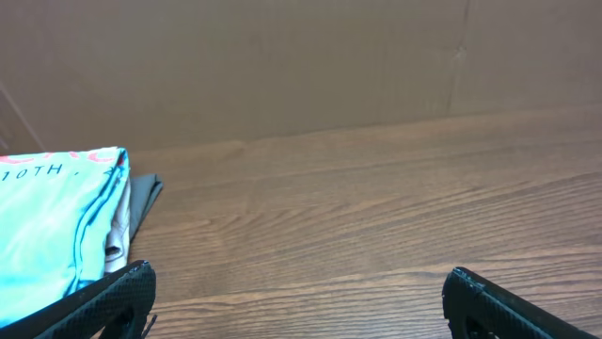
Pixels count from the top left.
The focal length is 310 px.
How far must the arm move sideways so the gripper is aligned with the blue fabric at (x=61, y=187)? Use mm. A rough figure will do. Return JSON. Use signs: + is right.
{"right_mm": -261}
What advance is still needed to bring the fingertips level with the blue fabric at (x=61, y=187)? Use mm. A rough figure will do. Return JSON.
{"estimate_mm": 215}
